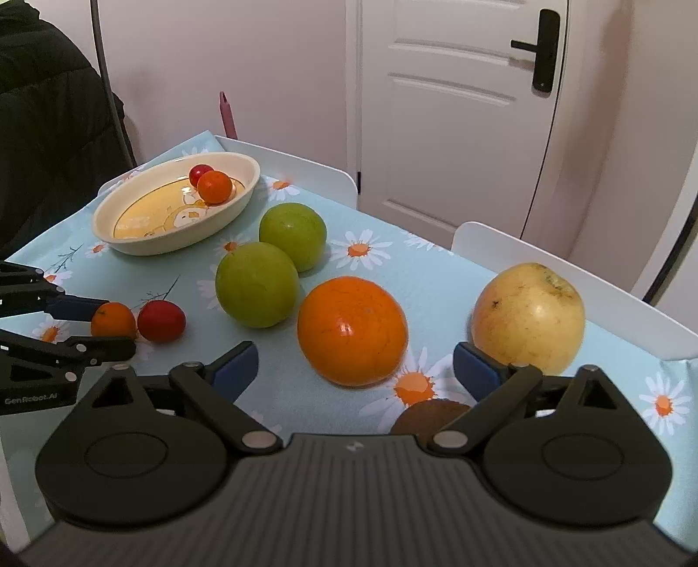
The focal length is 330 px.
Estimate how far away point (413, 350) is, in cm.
19.9
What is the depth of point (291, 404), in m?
0.170
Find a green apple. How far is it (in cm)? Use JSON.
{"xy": [258, 284], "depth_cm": 18.5}
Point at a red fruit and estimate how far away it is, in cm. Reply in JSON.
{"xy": [161, 319], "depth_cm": 18.7}
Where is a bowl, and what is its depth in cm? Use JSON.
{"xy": [153, 213], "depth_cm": 32.2}
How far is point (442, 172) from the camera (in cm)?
118.1
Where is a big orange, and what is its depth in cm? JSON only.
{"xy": [352, 327], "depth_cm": 15.9}
